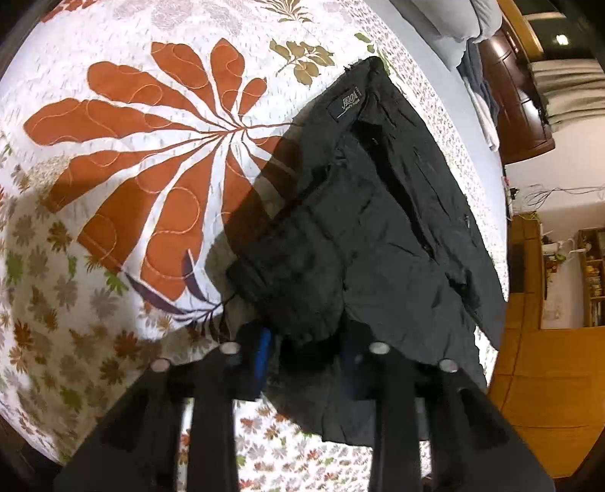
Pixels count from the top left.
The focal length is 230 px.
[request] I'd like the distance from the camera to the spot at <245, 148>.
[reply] 11.9 cm
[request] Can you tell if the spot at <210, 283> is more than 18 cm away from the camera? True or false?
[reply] false
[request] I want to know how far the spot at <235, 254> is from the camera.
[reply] 11.1 cm
